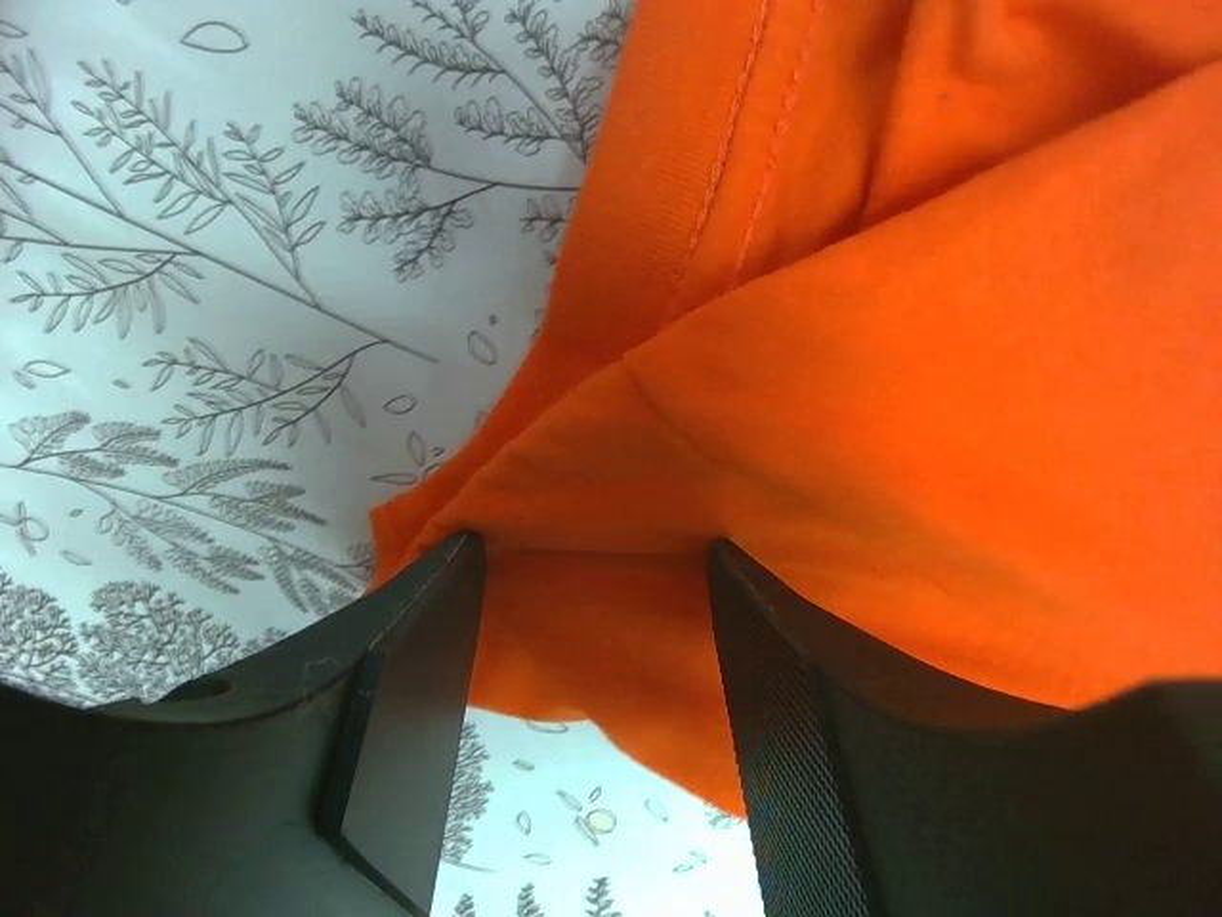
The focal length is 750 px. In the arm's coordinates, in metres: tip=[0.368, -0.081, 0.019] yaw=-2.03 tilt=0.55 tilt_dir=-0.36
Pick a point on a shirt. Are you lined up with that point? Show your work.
Shirt: at (955, 344)
Spot straight below the gripper: (589, 553)
Offset right in the picture ~ 0.064 m
Offset up in the picture ~ 0.044 m
Picture right, in the arm's axes = (cos(yaw), sin(yaw)) = (cos(-2.03), sin(-2.03)) = (-0.443, -0.896)
Picture up, in the arm's axes = (-sin(yaw), cos(yaw)) = (0.896, -0.443)
Move = offset right * picture right + offset up * picture up = 0.064 * (-0.443, -0.896) + 0.044 * (0.896, -0.443) = (0.011, -0.077) m
New position = tip + move = (0.368, -0.081) + (0.011, -0.077) = (0.379, -0.158) m
Length of the move = sqrt(0.011**2 + (-0.077)**2) = 0.078 m
Lined up (within 0.02 m)? 0.078 >= 0.02, so no
